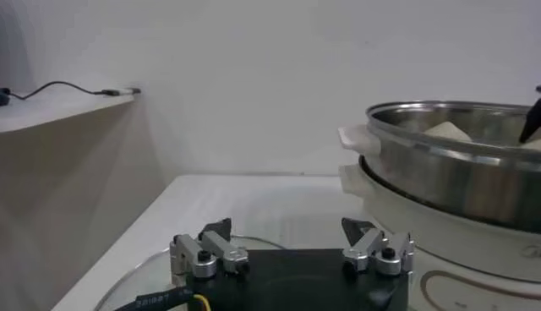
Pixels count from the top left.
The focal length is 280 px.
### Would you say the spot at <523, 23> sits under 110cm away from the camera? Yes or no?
Yes

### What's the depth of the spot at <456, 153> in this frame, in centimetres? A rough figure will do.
25

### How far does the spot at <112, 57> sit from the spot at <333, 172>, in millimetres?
611

